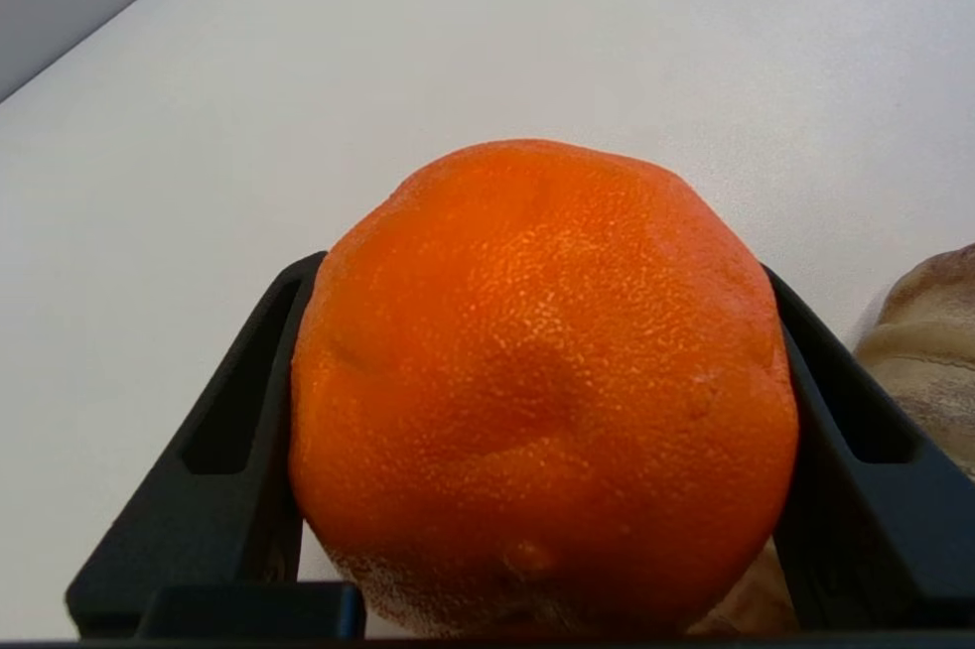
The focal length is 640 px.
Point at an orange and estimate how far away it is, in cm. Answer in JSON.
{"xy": [544, 422], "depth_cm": 6.6}
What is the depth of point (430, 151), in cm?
17.0
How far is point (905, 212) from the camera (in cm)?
15.8
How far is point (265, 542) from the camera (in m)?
0.07
